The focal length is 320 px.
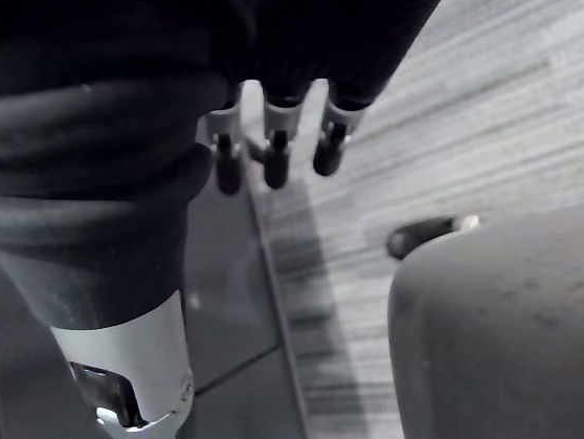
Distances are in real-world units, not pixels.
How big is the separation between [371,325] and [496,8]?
59.9 cm

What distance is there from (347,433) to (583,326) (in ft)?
2.194

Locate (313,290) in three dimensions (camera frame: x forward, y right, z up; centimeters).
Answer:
(69.7, 4.4, -15.5)

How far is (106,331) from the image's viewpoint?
6.7cm

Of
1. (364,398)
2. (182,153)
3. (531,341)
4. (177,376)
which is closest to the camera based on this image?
(182,153)

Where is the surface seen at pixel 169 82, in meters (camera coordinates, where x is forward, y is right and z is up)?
(0.048, -0.019, 0.021)

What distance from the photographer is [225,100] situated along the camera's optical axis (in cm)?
6.5

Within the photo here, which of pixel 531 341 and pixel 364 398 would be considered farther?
pixel 364 398

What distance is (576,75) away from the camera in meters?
0.503

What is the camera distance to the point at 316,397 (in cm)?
67.9

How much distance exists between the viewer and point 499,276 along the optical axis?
130mm

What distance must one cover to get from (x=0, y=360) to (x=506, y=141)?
0.677m

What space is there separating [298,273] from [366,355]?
0.213 metres

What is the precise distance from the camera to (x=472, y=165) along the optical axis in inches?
22.39

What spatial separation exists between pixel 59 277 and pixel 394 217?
61.6 centimetres

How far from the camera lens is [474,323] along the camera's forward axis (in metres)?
0.129

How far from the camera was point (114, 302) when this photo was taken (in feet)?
0.211

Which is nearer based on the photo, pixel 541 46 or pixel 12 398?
pixel 12 398

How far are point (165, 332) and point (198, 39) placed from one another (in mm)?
67

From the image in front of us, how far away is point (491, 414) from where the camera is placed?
0.396ft

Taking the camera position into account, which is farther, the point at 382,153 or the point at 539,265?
the point at 382,153

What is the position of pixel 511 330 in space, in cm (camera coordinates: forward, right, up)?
(12.0, 7.9, -4.0)

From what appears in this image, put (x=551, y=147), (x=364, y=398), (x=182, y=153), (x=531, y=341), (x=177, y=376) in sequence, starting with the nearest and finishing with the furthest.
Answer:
1. (x=182, y=153)
2. (x=177, y=376)
3. (x=531, y=341)
4. (x=551, y=147)
5. (x=364, y=398)
